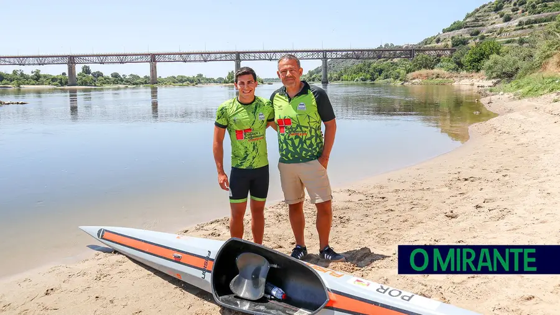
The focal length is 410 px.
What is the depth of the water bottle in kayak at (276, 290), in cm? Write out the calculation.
Edges: (265, 287), (286, 297)
Actual size ~ 19.6 cm
Size in the image = sqrt((286 - 265)**2 + (297 - 287)**2) = 23 px
Depth = focal length * actual size / size in the image = 410 * 19.6 / 23 = 349.4 cm
